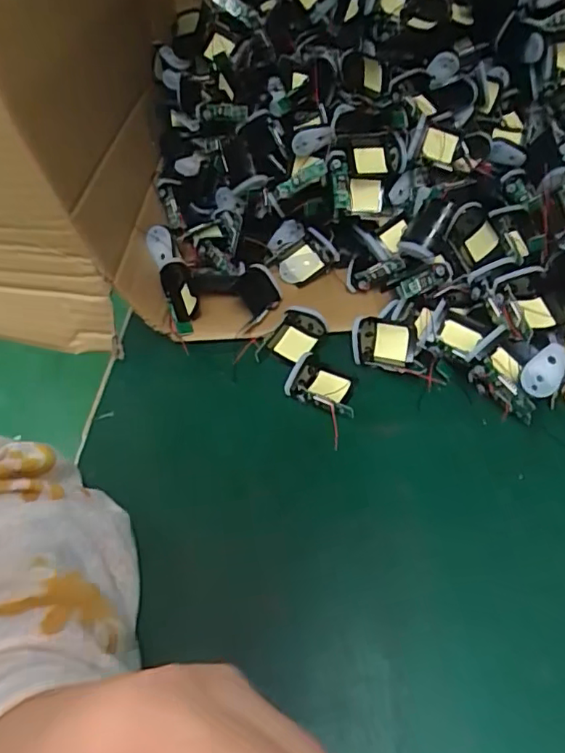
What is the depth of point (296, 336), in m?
0.419
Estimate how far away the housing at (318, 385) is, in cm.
39.7
